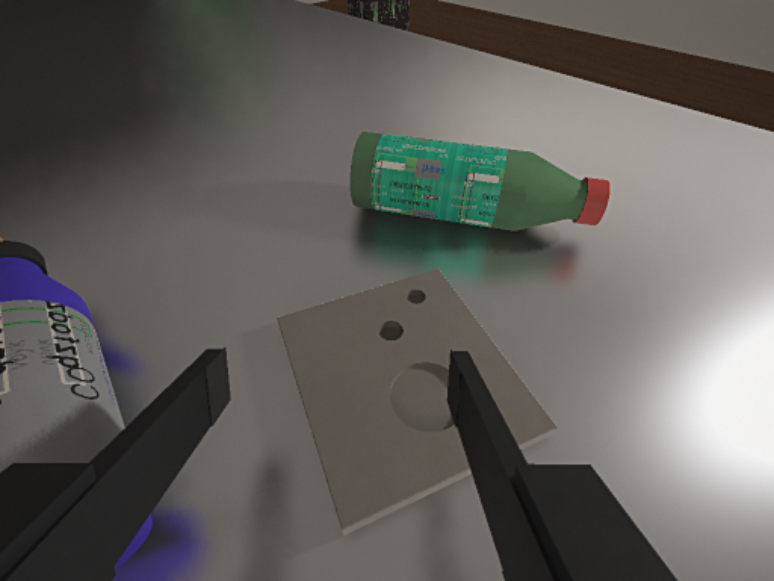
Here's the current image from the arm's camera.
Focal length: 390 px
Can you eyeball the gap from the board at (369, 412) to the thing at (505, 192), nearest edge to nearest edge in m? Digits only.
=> 0.046
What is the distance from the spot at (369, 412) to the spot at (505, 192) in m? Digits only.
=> 0.158
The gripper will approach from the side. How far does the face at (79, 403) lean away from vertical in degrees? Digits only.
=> 36
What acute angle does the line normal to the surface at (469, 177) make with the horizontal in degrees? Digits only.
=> 41
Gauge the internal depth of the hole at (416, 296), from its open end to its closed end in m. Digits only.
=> 0.004
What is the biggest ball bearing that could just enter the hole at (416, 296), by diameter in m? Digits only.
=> 0.011
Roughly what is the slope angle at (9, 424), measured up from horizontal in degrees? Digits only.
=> 15
